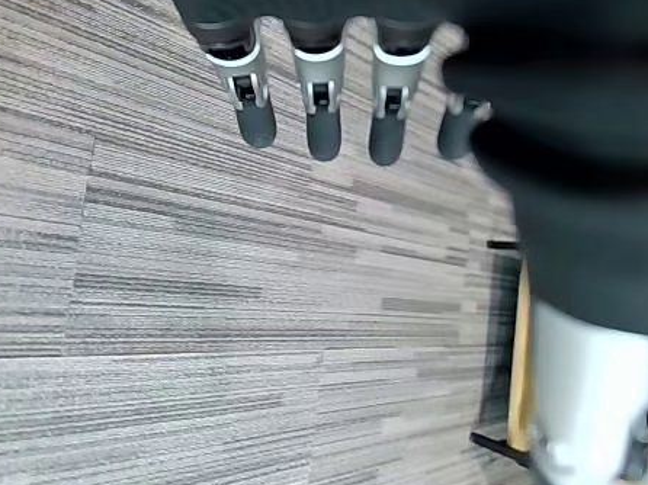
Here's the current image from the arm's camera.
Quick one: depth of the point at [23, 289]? 21.5 in.
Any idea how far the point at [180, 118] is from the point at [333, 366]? 19.2 in.
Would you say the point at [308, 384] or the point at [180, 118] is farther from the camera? The point at [308, 384].
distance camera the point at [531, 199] 2.3 in.
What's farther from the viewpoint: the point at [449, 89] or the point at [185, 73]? The point at [185, 73].
